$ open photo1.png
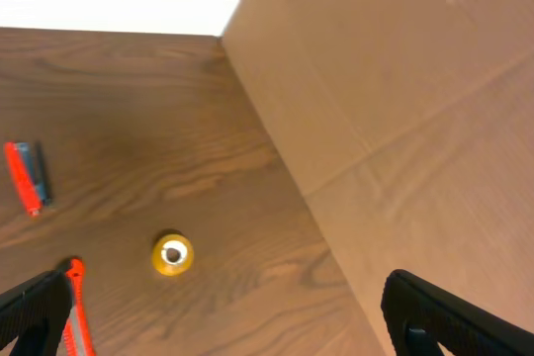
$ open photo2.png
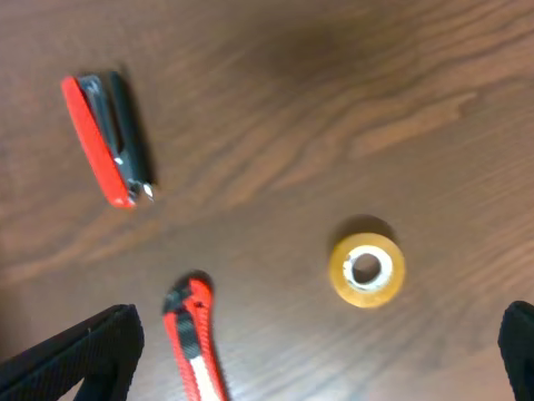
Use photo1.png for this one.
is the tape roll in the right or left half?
left
